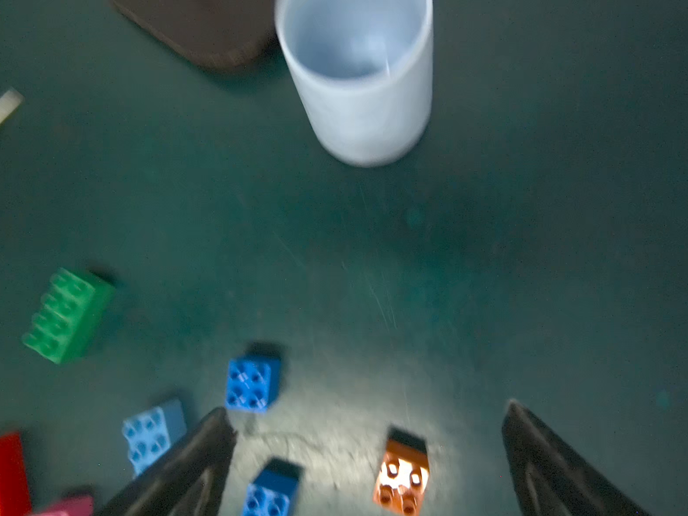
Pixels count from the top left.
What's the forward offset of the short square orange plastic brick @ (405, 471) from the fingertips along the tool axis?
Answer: Approximately 60 millimeters.
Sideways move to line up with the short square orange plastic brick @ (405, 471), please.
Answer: Just about 31 millimeters right.
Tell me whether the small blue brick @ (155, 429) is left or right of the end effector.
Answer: Should be left.
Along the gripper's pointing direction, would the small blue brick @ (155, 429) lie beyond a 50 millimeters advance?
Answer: yes
